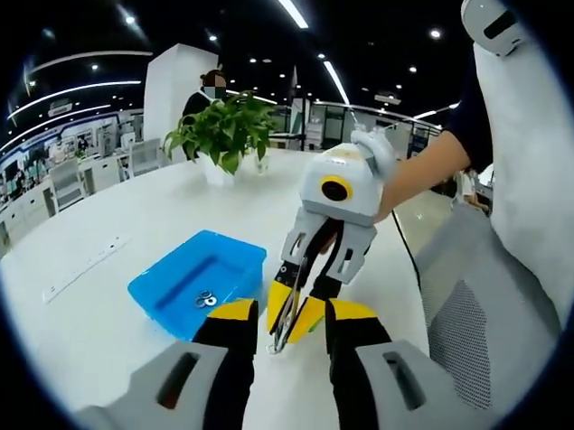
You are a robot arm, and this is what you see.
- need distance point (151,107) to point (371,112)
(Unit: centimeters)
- 581.7 centimeters
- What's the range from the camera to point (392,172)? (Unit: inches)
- 5.9 inches
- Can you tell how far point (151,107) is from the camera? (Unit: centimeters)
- 238.2 centimeters
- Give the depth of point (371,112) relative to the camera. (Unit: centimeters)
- 490.1 centimeters
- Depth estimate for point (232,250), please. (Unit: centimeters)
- 28.3 centimeters
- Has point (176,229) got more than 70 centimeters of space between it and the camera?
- no
